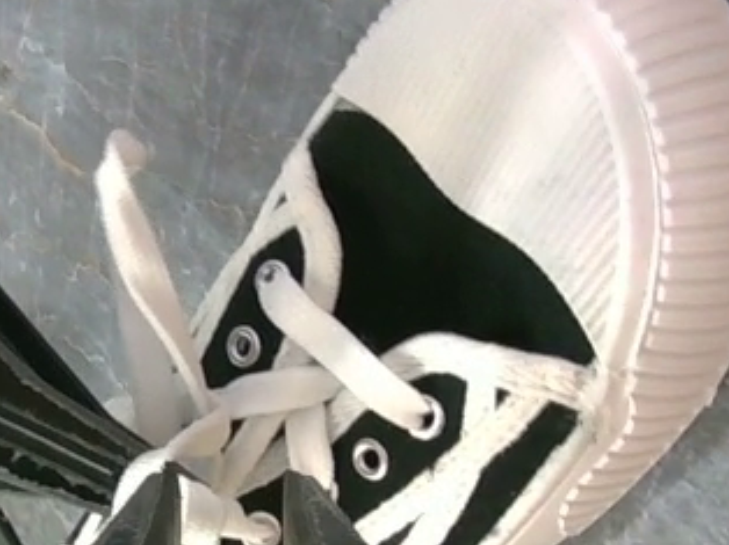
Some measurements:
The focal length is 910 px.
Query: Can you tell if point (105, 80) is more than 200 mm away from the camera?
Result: yes
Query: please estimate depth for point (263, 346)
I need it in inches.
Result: 7.5 in
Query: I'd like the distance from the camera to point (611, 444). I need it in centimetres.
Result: 16.9 cm
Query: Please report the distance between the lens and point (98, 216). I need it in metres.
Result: 0.322 m
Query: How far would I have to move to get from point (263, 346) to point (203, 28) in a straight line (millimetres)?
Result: 124 mm
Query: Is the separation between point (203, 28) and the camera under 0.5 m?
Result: yes
